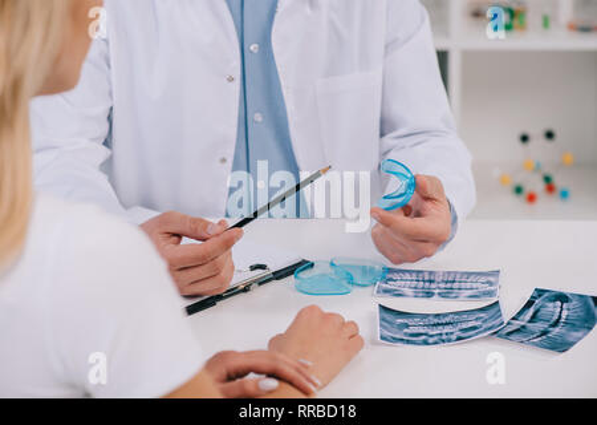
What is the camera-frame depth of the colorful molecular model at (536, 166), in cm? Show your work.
Opposite edges: (529, 132), (529, 204)
Actual size across the view ≈ 23.2 cm
Apparent size = 204 − 132 = 72 px
Focal length ≈ 750 px
Distance from the camera = focal length × actual size ÷ apparent size = 750 × 23.2 ÷ 72 = 241.7 cm
